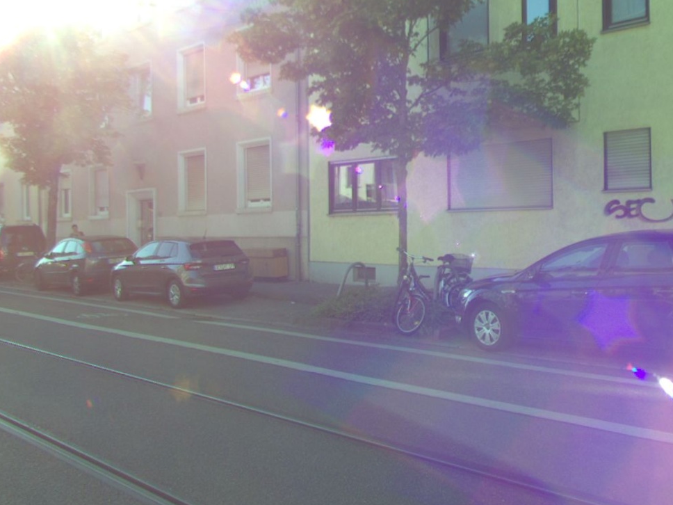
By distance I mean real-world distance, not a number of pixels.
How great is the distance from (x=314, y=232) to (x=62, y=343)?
8.36 meters

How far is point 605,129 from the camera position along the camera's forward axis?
11.5 metres

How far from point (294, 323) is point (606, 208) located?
18.9 ft

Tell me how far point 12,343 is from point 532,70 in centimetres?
838

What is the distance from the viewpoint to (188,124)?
2207cm

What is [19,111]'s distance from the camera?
21409 millimetres

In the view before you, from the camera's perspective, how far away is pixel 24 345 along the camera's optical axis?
32.3 ft

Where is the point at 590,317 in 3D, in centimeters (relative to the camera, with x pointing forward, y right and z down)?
(751, 284, 71)

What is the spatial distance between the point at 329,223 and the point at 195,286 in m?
3.80

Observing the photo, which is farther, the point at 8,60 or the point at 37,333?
the point at 8,60

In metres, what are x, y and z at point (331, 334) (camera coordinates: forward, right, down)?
(10.89, -0.05, 1.22)

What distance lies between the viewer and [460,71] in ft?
34.7

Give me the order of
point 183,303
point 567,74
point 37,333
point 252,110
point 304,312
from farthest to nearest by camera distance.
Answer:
1. point 252,110
2. point 183,303
3. point 304,312
4. point 37,333
5. point 567,74

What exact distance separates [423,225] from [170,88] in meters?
11.7

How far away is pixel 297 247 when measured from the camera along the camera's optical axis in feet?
59.0

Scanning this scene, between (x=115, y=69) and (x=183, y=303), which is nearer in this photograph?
(x=183, y=303)

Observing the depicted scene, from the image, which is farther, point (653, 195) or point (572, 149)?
point (572, 149)

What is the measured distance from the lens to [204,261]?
15.1 meters

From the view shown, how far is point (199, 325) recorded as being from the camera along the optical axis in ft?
39.7

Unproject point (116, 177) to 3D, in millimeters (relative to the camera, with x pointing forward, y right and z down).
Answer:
(25942, -7716, -2613)

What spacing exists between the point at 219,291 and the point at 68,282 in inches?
223

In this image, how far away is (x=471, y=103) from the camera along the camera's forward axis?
10410 mm

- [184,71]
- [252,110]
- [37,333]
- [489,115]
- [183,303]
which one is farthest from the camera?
[184,71]
